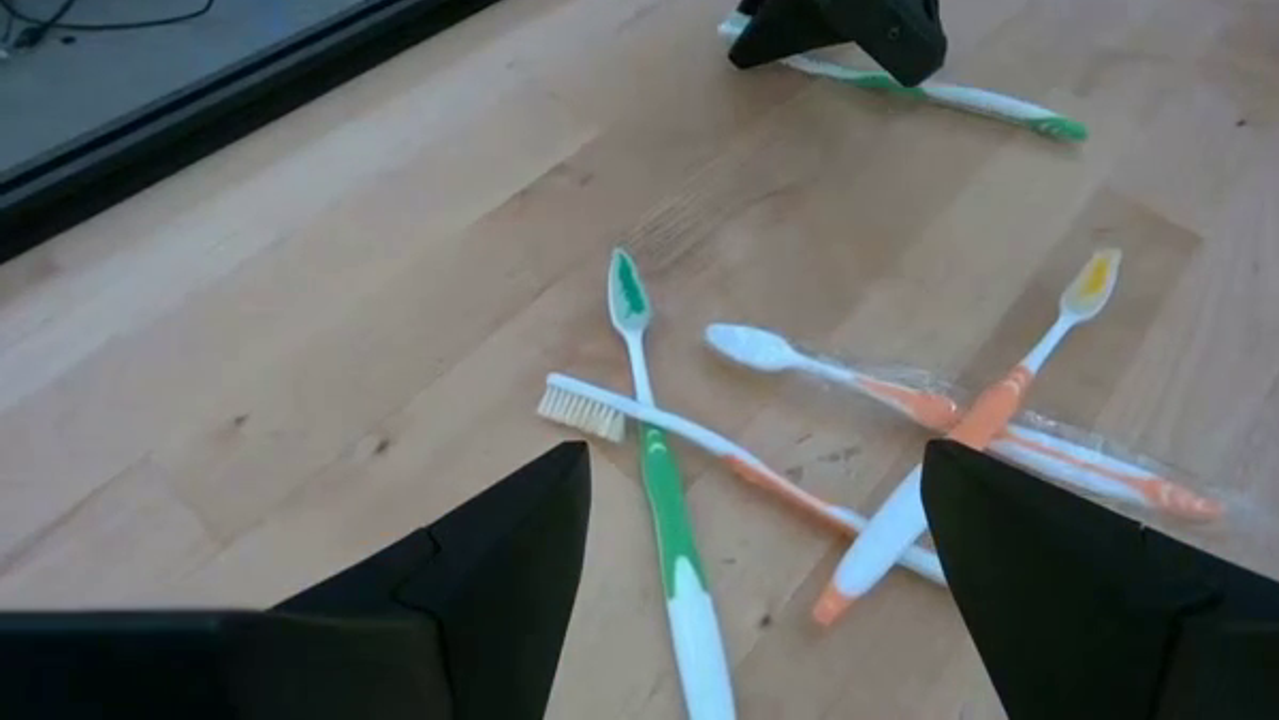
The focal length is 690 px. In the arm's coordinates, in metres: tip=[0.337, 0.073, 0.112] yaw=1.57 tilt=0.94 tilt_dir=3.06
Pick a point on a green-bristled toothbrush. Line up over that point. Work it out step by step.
Green-bristled toothbrush: at (695, 627)
Going straight down, the gripper lands at: (685, 620)
Error right in the image ≈ 0.003 m
Error up in the image ≈ -0.001 m
Image right, in the arm's axes = (cos(yaw), sin(yaw)) = (cos(1.57), sin(1.57)) = (0.001, 1.000)
Image up, in the arm's axes = (-sin(yaw), cos(yaw)) = (-1.000, 0.001)
Move = error right × image right + error up × image up = 0.003 × (0.001, 1.000) + (-0.001) × (-1.000, 0.001) = (0.001, 0.003) m
Goal = tip + move = (0.337, 0.073) + (0.001, 0.003) = (0.338, 0.076) m
Length of the move = √(0.001² + 0.003²) = 0.003 m
Already lined up (within 0.02 m)? 0.003 < 0.02, so yes
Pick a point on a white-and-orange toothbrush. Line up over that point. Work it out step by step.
White-and-orange toothbrush: at (581, 407)
Going straight down, the gripper lands at: (685, 620)
Error right in the image ≈ -0.036 m
Error up in the image ≈ 0.071 m
Image right, in the arm's axes = (cos(yaw), sin(yaw)) = (cos(1.57), sin(1.57)) = (0.001, 1.000)
Image up, in the arm's axes = (-sin(yaw), cos(yaw)) = (-1.000, 0.001)
Move = error right × image right + error up × image up = -0.036 × (0.001, 1.000) + 0.071 × (-1.000, 0.001) = (-0.071, -0.036) m
Goal = tip + move = (0.337, 0.073) + (-0.071, -0.036) = (0.266, 0.037) m
Length of the move = √((-0.071)² + (-0.036)²) = 0.080 m
Already lined up (within 0.02 m)? 0.080 ≥ 0.02, so no
